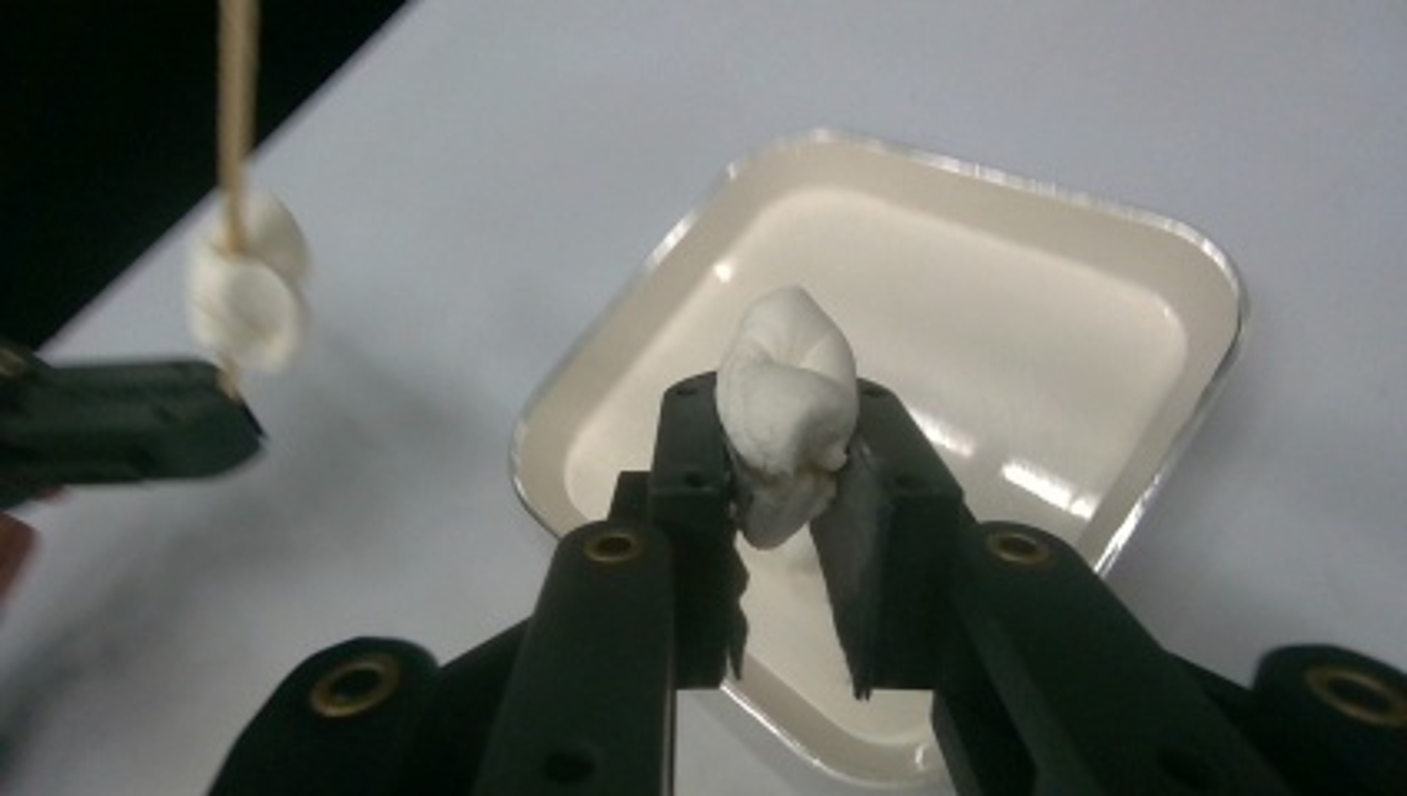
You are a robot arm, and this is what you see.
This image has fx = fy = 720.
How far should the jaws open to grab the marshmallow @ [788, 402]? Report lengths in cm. Looks like 1.7 cm.
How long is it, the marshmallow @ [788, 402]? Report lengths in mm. Roughly 34 mm at its longest.
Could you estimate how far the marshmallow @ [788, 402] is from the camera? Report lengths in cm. Roughly 8.9 cm.
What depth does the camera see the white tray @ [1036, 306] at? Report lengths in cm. 19.3 cm from the camera.
